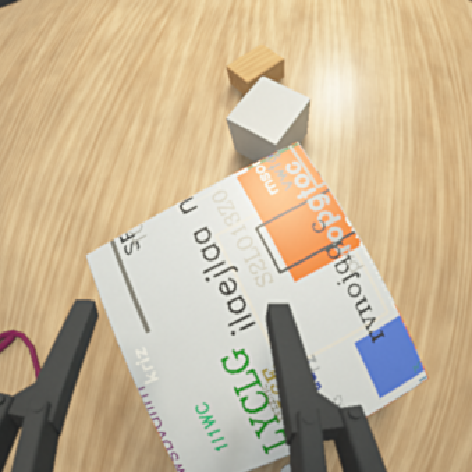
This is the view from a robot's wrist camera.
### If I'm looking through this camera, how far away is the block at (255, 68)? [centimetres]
The camera is 25.3 cm from the block at (255, 68).

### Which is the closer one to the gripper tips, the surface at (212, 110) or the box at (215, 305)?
Pretty sure it's the box at (215, 305).

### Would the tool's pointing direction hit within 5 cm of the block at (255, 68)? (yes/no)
no

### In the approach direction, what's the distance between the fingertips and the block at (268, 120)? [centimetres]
Roughly 13.0 cm.

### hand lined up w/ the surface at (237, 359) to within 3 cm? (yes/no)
no

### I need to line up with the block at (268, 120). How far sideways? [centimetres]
From here, 5.3 cm to the right.

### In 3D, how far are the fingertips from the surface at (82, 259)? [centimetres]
It's 17.3 cm.

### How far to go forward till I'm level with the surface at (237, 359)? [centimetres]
1.3 cm.

